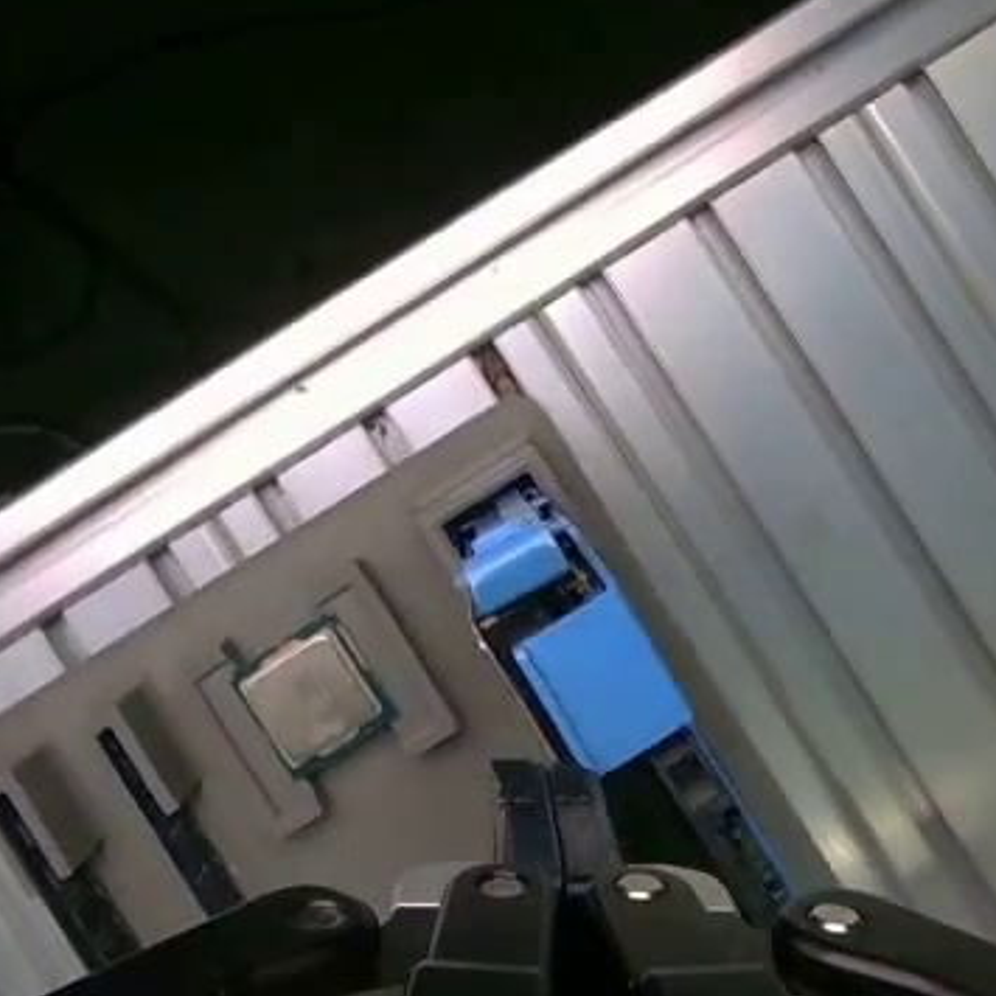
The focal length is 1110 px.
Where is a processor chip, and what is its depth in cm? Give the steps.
Location: (307, 691)
Edge pixels: (281, 649), (341, 747)
Span in the image = √((341 - 281)² + (747 - 649)²) = 115 px
Actual span ≈ 3.4 cm
Distance from the camera = focal length × actual span / span in the image = 1110 × 3.4 / 115 = 32.8 cm
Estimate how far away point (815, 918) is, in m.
0.110
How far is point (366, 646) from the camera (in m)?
0.330
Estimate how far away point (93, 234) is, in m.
1.202
